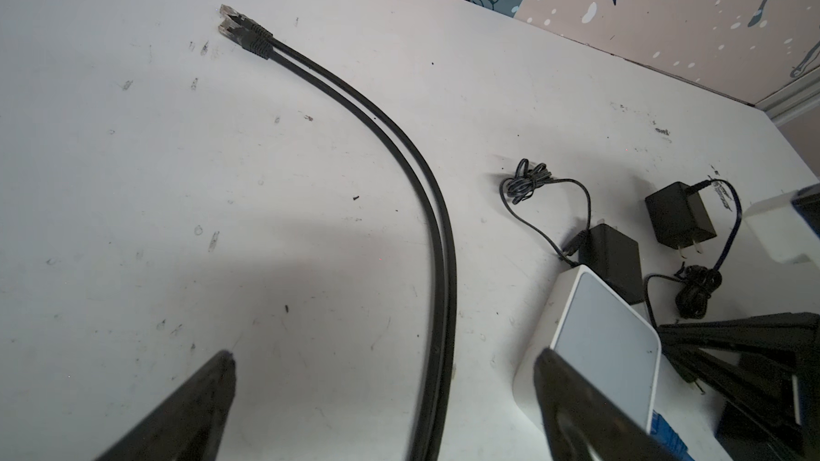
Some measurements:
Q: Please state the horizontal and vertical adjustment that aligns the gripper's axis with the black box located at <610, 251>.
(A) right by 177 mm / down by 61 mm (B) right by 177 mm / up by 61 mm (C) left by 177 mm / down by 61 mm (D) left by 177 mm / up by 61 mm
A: (A) right by 177 mm / down by 61 mm
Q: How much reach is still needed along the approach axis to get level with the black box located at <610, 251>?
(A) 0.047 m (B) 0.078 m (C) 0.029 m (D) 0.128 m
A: (D) 0.128 m
